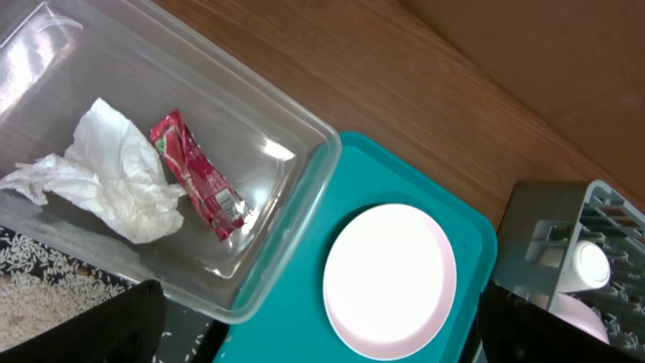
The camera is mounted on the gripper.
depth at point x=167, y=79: 34.3 cm.
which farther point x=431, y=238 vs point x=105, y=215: Point x=431, y=238.
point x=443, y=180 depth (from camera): 46.0 cm.
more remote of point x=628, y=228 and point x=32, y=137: Point x=628, y=228.
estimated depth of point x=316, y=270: 38.7 cm.
